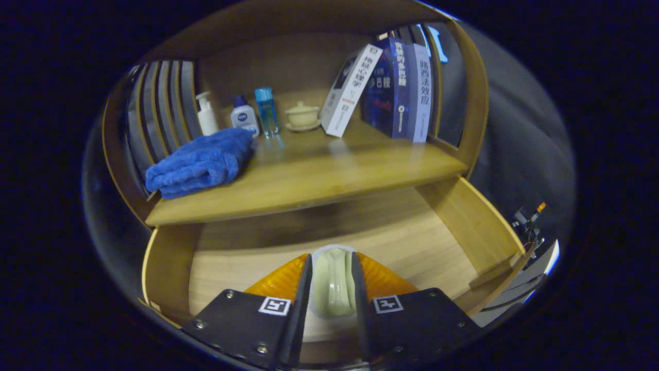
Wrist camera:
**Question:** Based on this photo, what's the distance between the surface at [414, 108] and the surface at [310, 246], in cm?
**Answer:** Approximately 33.5 cm.

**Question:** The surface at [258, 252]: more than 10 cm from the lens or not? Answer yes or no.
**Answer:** Yes.

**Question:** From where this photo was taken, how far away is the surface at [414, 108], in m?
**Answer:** It's about 0.248 m away.

